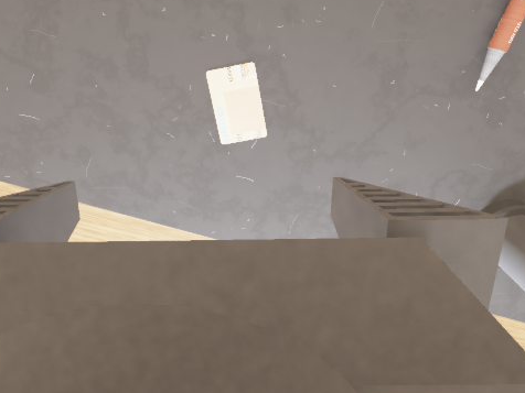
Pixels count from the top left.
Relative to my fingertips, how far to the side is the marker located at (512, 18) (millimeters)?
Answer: 292 millimeters right
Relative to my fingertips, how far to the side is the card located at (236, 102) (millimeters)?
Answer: 17 millimeters right
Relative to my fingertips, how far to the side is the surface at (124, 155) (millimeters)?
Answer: 115 millimeters left
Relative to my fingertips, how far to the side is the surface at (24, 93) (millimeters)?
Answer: 221 millimeters left
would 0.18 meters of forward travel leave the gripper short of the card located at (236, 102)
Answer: yep
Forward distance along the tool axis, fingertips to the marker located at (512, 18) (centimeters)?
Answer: roughly 26.6 centimeters
